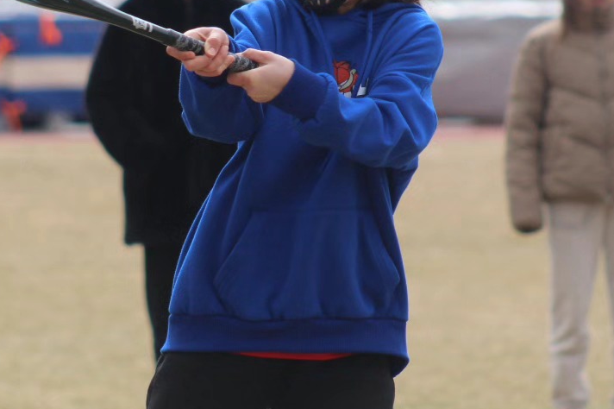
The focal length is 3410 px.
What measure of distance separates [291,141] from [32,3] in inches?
33.7

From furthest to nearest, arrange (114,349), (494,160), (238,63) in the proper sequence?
(494,160)
(114,349)
(238,63)

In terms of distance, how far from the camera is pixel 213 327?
6.81 m

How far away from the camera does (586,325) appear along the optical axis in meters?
12.9

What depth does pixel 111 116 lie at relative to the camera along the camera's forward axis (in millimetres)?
11684

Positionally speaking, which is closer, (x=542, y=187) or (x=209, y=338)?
(x=209, y=338)

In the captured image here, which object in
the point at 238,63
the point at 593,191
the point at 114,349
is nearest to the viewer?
the point at 238,63

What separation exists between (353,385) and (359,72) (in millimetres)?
688

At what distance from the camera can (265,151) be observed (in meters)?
6.86

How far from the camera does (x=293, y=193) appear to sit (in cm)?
681

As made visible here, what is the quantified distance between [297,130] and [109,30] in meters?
5.19

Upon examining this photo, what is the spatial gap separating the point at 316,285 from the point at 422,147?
1.14 ft

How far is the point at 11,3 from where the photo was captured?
4043 cm

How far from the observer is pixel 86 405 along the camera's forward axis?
1419cm

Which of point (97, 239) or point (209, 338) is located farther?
point (97, 239)

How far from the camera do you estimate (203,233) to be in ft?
22.8

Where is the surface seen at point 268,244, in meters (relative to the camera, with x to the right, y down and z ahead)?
(-0.08, 0.08, 6.77)

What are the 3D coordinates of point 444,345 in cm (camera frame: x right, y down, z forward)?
(68, 69, 1680)

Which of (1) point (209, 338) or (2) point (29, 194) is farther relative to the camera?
(2) point (29, 194)

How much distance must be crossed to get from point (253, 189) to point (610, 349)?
10075mm

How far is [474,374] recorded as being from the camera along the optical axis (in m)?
15.5

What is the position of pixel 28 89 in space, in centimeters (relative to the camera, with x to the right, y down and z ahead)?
(-310, -128, 3787)

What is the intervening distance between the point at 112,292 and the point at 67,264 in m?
1.88
